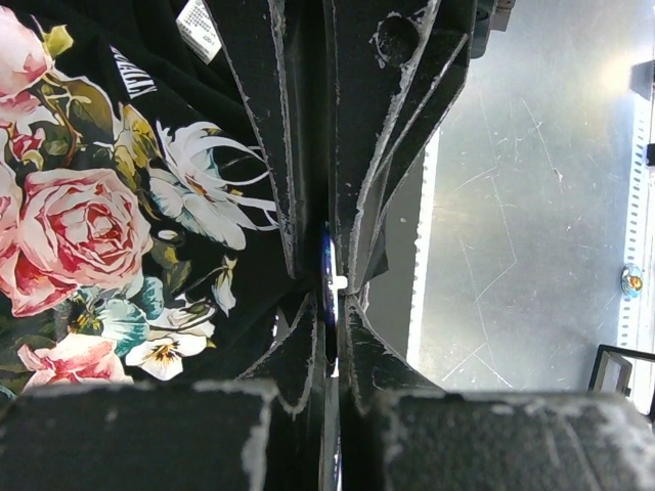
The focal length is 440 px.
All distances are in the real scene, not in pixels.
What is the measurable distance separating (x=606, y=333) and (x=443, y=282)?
289 millimetres

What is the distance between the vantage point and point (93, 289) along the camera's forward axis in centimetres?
22.4

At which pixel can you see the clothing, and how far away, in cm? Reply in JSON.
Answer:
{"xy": [54, 205], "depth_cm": 21.4}

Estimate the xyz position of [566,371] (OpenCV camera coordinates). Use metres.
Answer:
(0.258, 0.137, 0.467)

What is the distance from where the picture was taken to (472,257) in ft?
1.245

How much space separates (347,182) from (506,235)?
1.109 ft

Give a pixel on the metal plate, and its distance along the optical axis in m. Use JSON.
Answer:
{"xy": [514, 205], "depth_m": 0.410}

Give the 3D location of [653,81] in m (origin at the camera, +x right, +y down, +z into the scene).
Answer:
(0.429, -0.216, 0.564)

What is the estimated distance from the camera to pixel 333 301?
4.87 inches

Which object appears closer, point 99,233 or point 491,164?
point 99,233

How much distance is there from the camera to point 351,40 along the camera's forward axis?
0.084 metres

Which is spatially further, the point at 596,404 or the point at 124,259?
the point at 124,259

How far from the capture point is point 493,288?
0.397 meters

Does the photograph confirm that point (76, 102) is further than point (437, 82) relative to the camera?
Yes

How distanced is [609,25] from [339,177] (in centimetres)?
56.6

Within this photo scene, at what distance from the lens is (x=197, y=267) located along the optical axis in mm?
242

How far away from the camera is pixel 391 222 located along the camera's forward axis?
0.329m

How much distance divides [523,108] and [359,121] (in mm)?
381

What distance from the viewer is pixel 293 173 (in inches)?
4.44
